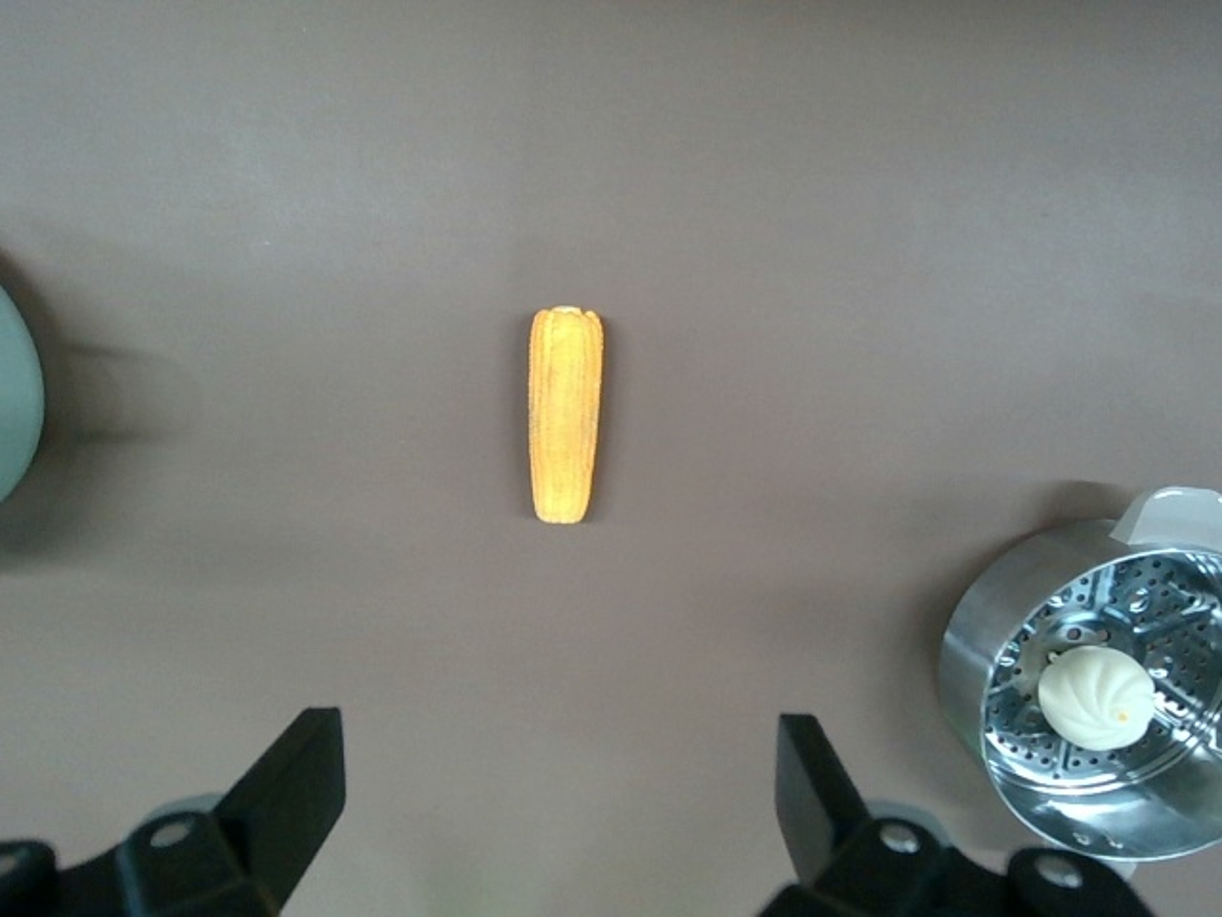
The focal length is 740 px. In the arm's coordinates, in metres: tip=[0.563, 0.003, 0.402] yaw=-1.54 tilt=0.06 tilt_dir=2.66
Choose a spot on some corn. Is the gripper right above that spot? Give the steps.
Corn: at (566, 335)
Going straight down, the gripper lands at: (613, 449)
Error right in the picture ≈ -0.029 m
Error up in the picture ≈ 0.086 m
Picture right, in the arm's axes = (cos(yaw), sin(yaw)) = (cos(-1.54), sin(-1.54)) = (0.031, -1.000)
Picture up, in the arm's axes = (-sin(yaw), cos(yaw)) = (1.000, 0.031)
Move = error right × picture right + error up × picture up = -0.029 × (0.031, -1.000) + 0.086 × (1.000, 0.031) = (0.085, 0.032) m
Goal = tip + move = (0.563, 0.003) + (0.085, 0.032) = (0.648, 0.035) m
Distance to move = √(0.085² + 0.032²) = 0.091 m
Lined up (within 0.02 m)? 0.091 ≥ 0.02, so no
